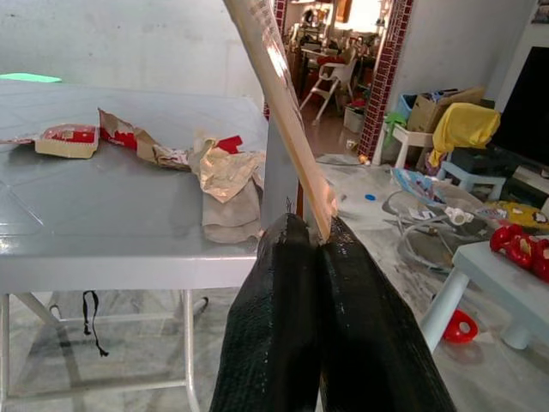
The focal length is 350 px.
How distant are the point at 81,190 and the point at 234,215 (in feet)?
0.656

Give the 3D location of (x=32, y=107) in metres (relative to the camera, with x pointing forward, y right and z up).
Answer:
(0.782, -0.548, 0.216)

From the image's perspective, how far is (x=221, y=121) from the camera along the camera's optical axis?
0.813 metres

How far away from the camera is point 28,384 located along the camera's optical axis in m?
0.930

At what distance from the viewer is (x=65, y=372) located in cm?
96.9

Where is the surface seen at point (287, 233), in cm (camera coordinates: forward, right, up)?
(7.6, 0.3, -0.7)

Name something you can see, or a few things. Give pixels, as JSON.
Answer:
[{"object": "long tan strip", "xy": [279, 76]}]

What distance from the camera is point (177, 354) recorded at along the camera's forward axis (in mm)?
1055

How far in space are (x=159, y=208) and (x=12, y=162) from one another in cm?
25.4

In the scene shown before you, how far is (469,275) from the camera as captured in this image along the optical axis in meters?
0.886

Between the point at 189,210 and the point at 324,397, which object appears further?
the point at 189,210

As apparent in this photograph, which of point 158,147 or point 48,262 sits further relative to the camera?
point 158,147

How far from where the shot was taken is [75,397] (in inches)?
36.01

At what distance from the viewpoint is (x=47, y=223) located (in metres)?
0.365

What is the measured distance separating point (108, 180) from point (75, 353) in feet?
2.671

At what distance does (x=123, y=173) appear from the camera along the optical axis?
0.492 m

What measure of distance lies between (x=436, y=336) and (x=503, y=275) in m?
0.285

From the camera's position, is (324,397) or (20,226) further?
(20,226)
